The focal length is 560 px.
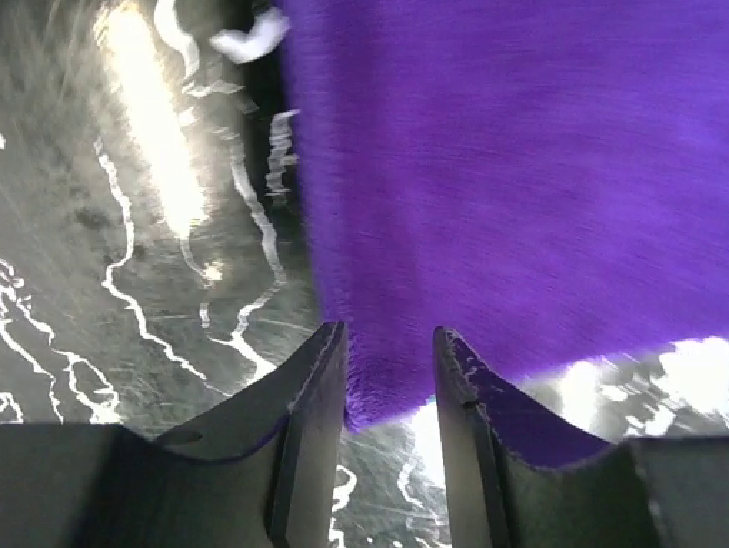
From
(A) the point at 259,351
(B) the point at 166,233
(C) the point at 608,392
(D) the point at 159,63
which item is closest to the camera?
(D) the point at 159,63

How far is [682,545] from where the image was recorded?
3.0 cm

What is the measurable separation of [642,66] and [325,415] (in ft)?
0.388

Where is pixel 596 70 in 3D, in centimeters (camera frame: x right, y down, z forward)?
(6.0, -5.2, 13.9)

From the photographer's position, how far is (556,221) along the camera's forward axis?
6.21 inches

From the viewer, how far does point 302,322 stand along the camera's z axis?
18.0 centimetres

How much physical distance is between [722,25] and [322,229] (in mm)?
117

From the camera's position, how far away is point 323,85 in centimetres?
13.8

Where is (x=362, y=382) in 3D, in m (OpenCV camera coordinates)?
(-0.001, 0.035, 0.179)

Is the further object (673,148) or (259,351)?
(259,351)

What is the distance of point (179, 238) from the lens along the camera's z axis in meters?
0.158

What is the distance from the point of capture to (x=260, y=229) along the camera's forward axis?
16.0 cm

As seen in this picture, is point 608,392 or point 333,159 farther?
point 608,392

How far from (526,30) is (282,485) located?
0.389 feet

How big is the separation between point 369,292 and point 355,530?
0.134 m

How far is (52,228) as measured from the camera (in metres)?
0.151

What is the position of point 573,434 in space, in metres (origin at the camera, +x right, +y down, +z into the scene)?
(0.030, 0.023, 0.078)

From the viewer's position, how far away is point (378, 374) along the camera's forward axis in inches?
6.98

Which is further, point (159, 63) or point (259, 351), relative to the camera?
point (259, 351)

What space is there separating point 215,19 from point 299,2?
2.0 centimetres

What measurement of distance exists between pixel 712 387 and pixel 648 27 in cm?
17.1

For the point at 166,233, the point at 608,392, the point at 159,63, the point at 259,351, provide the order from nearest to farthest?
the point at 159,63
the point at 166,233
the point at 259,351
the point at 608,392

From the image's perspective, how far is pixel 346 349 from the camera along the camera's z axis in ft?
0.443
